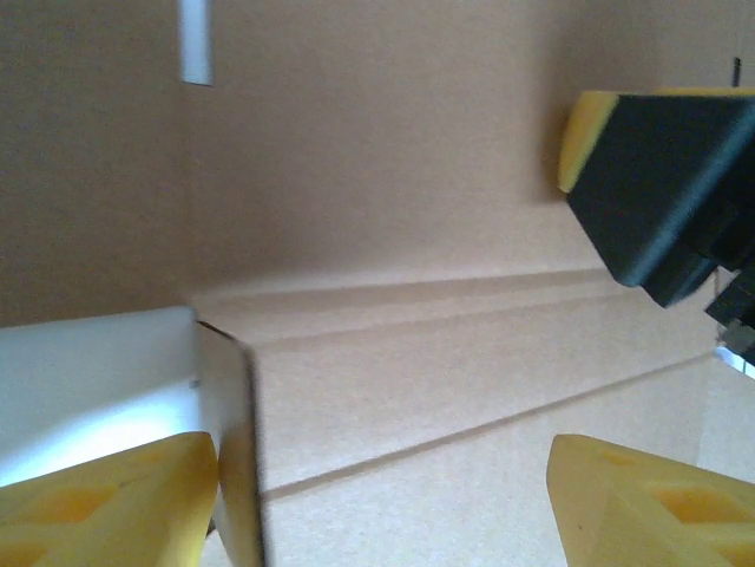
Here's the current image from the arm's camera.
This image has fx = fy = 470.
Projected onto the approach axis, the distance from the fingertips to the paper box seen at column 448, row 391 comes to 59 millimeters.
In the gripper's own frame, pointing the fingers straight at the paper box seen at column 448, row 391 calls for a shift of 24 millimeters right and 32 millimeters down.
